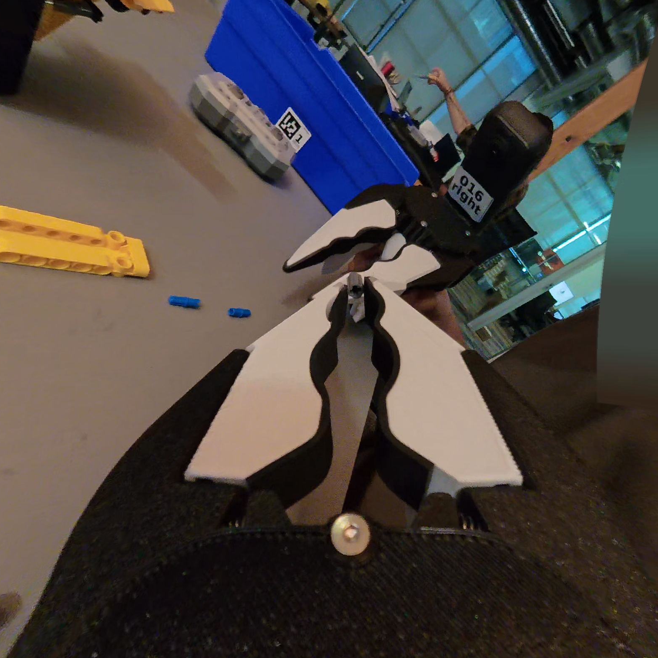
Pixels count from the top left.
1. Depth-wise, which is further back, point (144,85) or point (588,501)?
point (144,85)
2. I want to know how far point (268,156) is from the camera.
13.0 in
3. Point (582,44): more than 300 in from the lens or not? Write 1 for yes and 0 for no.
0
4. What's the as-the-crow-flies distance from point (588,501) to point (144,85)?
15.0 in
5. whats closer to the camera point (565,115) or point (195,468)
point (195,468)
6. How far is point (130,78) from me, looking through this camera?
10.9 in
